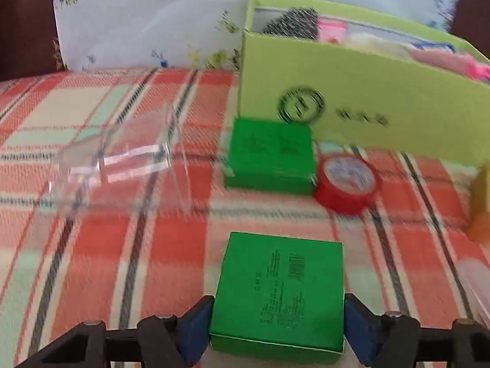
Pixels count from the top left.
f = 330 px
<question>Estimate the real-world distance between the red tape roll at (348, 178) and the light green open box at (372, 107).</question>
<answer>~6.8 cm</answer>
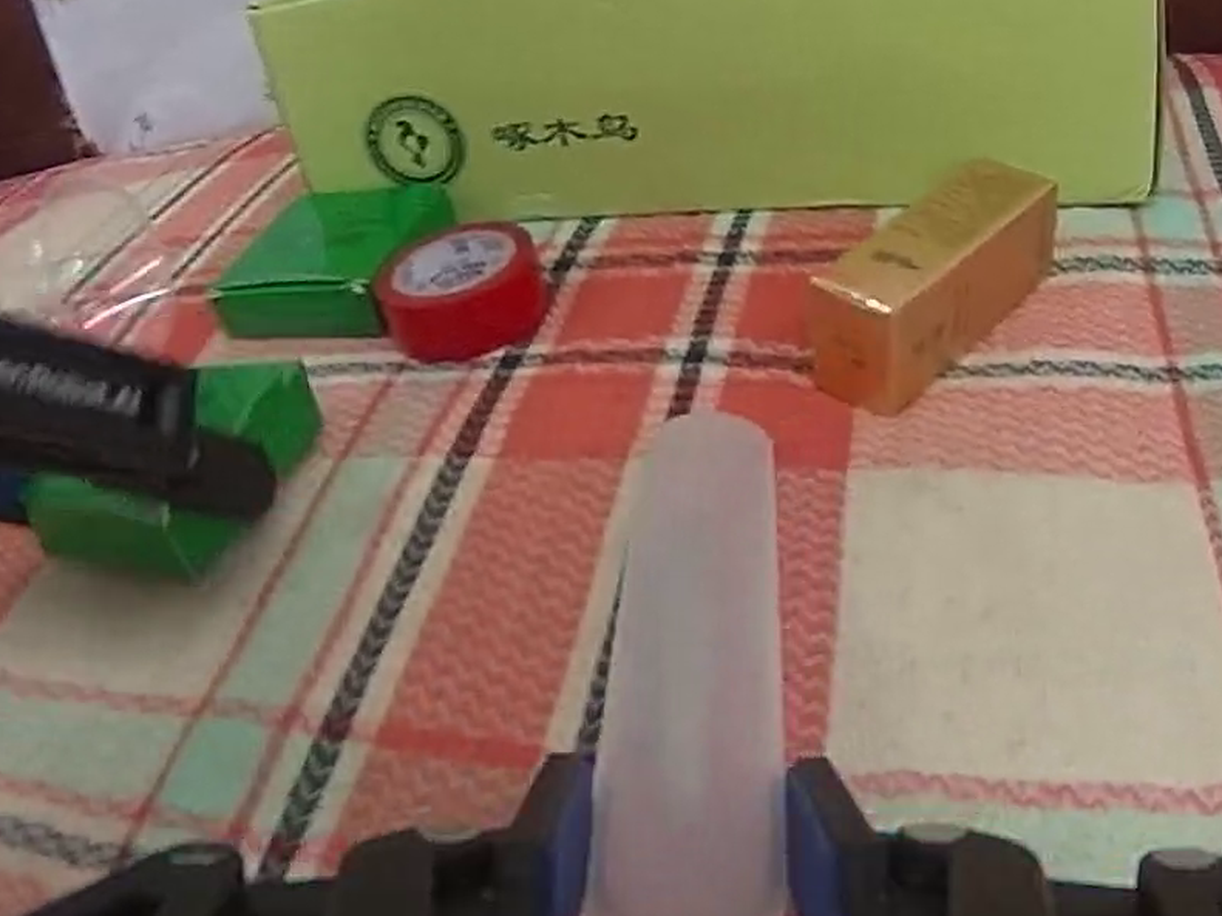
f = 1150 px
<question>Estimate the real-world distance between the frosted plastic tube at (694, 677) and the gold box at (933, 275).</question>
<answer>~14.6 cm</answer>
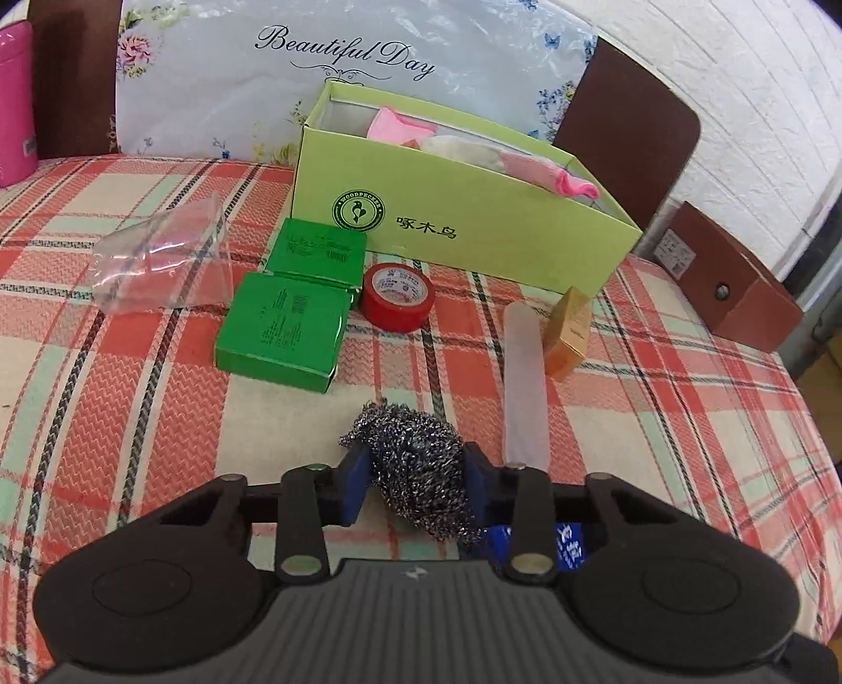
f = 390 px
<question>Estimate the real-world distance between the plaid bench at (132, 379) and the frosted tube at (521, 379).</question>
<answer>~22.4 cm</answer>
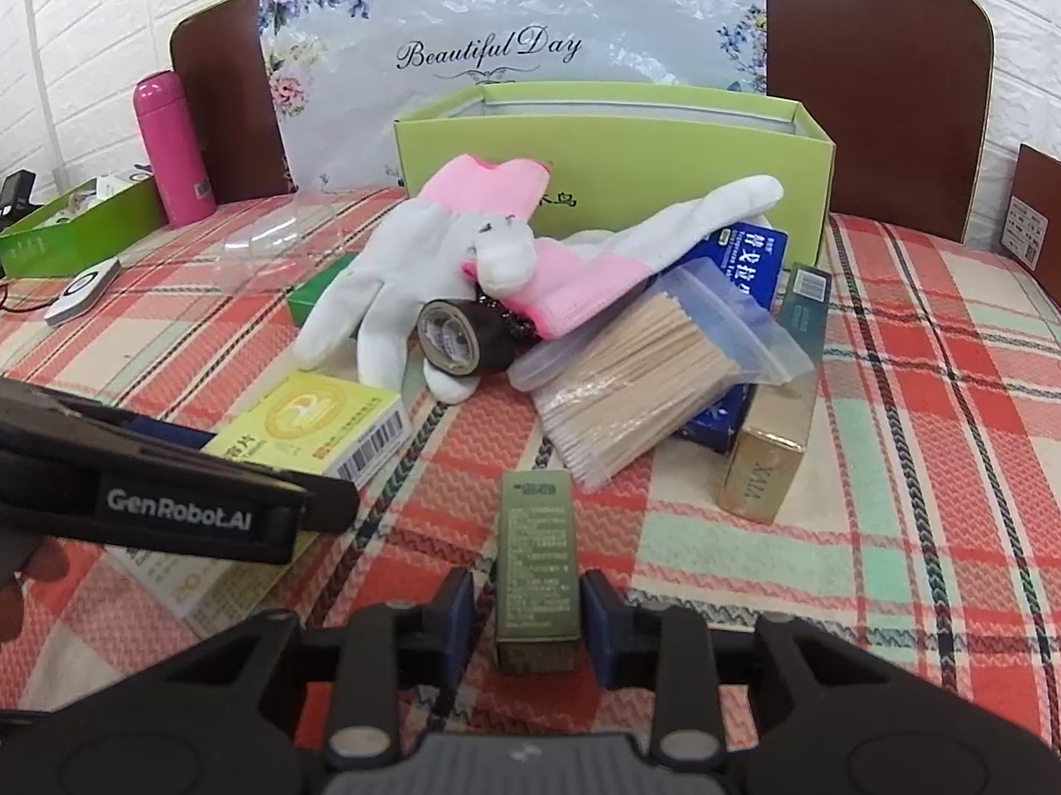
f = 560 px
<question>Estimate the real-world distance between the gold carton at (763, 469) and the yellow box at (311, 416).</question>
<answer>~16.6 cm</answer>
